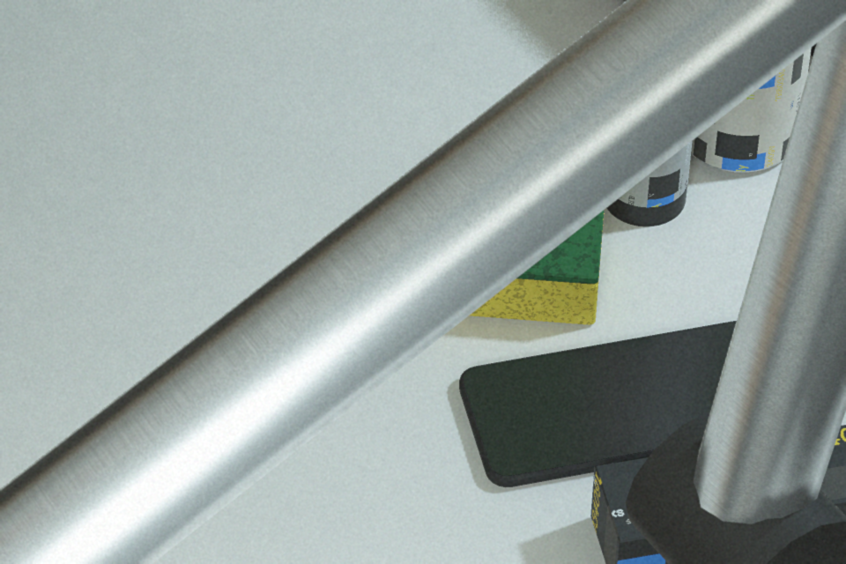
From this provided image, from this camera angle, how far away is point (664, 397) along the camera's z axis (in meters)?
1.590

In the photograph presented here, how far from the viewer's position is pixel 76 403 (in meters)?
1.596

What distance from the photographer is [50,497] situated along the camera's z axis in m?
1.073

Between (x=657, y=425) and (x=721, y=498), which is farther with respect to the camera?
(x=657, y=425)

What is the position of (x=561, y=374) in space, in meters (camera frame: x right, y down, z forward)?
(0.069, 0.047, 1.600)

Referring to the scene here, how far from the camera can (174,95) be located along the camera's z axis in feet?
5.716

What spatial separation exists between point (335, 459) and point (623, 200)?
0.220m

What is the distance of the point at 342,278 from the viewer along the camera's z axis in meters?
1.079

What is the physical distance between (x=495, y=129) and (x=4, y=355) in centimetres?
58.5

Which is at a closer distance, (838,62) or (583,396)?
(838,62)

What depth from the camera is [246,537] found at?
154.0 cm

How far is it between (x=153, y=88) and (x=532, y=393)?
0.986 feet

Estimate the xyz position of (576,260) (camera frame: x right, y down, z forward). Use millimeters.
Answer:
(78, -11, 1612)

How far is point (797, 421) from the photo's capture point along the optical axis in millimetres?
1277

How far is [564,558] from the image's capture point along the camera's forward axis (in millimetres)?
1533

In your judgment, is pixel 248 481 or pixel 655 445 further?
pixel 655 445

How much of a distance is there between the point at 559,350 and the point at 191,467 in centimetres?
56.8
